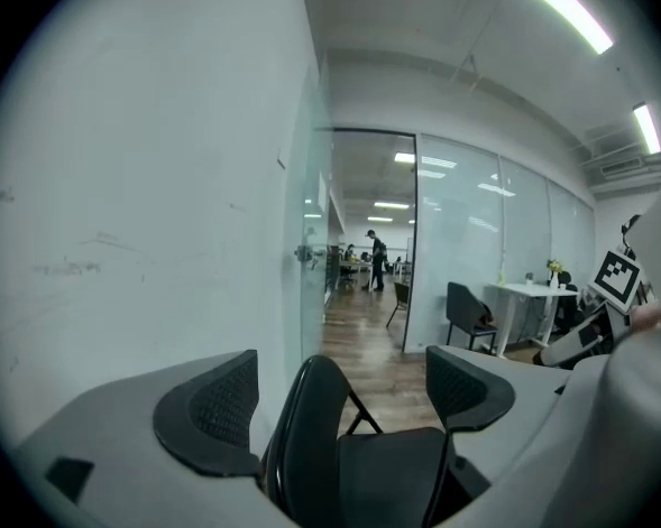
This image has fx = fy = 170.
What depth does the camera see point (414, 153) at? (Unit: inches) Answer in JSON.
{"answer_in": 58.7}
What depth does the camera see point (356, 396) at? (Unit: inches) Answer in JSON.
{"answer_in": 17.9}
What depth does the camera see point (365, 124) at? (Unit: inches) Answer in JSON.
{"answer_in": 57.9}
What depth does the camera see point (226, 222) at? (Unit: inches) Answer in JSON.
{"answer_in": 16.9}
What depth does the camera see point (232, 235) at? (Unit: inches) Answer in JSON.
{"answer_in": 18.3}
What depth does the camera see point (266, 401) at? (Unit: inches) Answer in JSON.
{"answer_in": 25.0}
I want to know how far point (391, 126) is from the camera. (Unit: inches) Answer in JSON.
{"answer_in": 56.8}
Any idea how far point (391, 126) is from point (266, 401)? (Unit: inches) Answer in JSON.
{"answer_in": 95.9}
